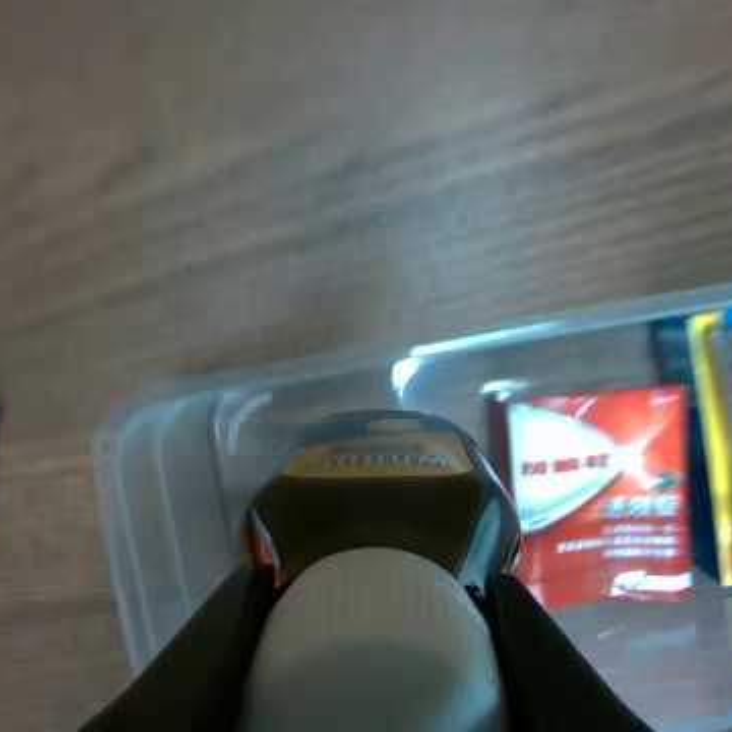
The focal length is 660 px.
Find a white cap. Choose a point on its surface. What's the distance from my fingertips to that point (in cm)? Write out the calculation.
Where the fingertips would meet: pixel (366, 602), depth: about 9.5 cm
White cap: pixel (377, 659), depth: about 7.0 cm
Forward = object depth - fingertip depth = 7.0 - 9.5 = -2.5 cm
Right of the fingertips: about 0.1 cm
Down from the fingertips: about -0.3 cm
Total distance = sqrt(forward^2 + right^2 + down^2) = sqrt((-2.5)^2 + 0.1^2 + (-0.3)^2) = 2.5 cm
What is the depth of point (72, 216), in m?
0.282
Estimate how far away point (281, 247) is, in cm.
28.6
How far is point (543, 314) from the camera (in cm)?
29.0
